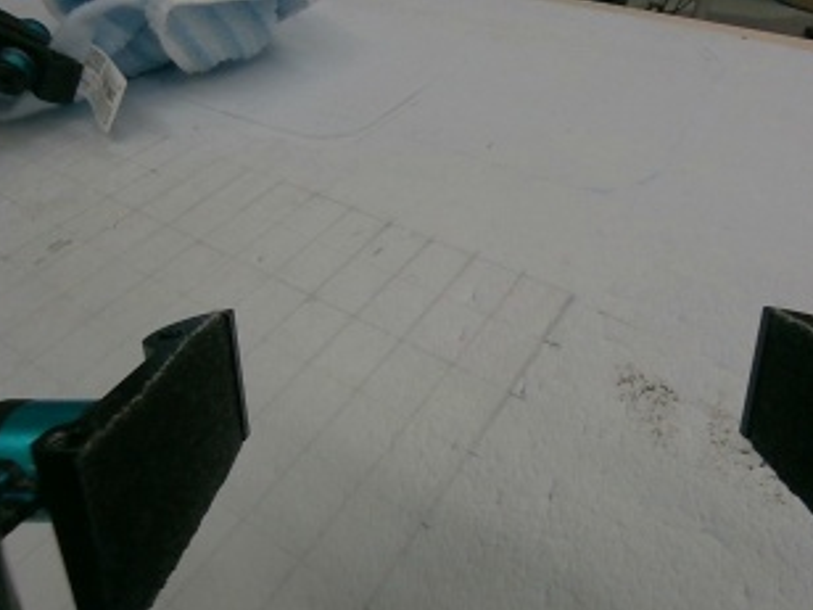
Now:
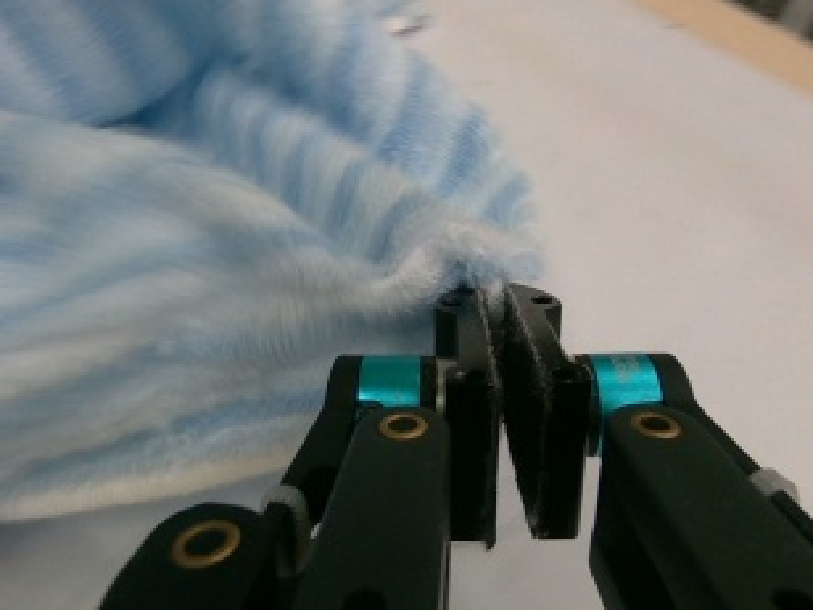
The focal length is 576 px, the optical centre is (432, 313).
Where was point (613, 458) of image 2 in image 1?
on the gripper
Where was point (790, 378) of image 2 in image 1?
[507, 79]
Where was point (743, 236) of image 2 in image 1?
[488, 43]
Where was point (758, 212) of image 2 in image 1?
[498, 36]
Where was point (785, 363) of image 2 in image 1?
[505, 75]
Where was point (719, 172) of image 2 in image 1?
[478, 27]
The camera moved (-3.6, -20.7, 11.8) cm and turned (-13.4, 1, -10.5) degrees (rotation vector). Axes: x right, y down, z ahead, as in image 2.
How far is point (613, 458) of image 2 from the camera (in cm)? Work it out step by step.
Match in image 1: it moves with the camera, so can't triangulate
Estimated depth ≈ 6.8 cm
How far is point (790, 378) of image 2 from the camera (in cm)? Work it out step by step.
Match in image 1: (507, 79)
Lens distortion: small
With the camera's turn undone = (507, 79) rotated by (13.4, -1, 10.5) degrees = (566, -76)
Parallax in y = -76 − 378 = -454 px
Pixels from centre = -76 − 313 = -389 px
Depth = (focal length × move down − pixels from centre × move ahead) / parallax = (576 × (-20.7) − (-389) × 11.8) / (-454) = (-11923.2 − (-4590.2)) / (-454) = -7333 / (-454) = 16.2 cm
